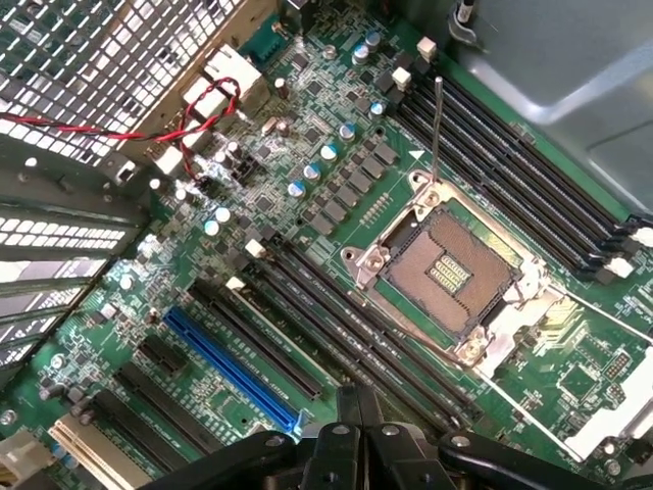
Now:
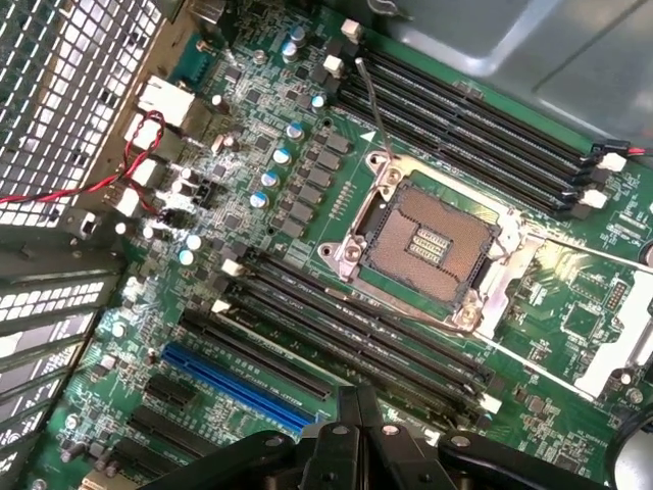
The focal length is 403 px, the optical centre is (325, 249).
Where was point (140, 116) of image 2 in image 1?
[204, 81]
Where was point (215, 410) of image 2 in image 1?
[202, 384]
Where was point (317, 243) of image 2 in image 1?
[342, 245]
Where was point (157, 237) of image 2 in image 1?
[187, 201]
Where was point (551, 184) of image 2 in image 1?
[581, 243]
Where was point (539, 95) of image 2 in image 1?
[590, 155]
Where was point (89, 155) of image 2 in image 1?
[146, 105]
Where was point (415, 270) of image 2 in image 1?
[431, 294]
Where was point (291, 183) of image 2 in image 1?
[330, 180]
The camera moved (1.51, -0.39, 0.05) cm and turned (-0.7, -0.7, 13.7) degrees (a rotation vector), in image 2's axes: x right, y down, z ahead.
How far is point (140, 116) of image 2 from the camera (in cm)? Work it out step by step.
In image 1: (204, 81)
Lens distortion: small
Without the rotation = (204, 81) rotated by (0.7, 0.7, -13.7) degrees = (172, 109)
Parallax in x = 172 − 140 = 32 px
Pixels from centre = 172 − 325 = -153 px
Depth = (focal length × move right − pixels from centre × move ahead) / parallax = (403 × 1.51 − (-153) × 0.05) / 32 = (608.53 − (-7.65)) / 32 = 616.18 / 32 = 19.3 cm
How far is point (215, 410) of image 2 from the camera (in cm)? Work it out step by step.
In image 1: (202, 384)
Lens distortion: small
Without the rotation = (202, 384) rotated by (0.7, 0.7, -13.7) degrees = (242, 403)
Parallax in x = 242 − 215 = 27 px
Pixels from centre = 242 − 325 = -83 px
Depth = (focal length × move right − pixels from centre × move ahead) / parallax = (403 × 1.51 − (-83) × 0.05) / 27 = (608.53 − (-4.15)) / 27 = 612.68 / 27 = 22.7 cm
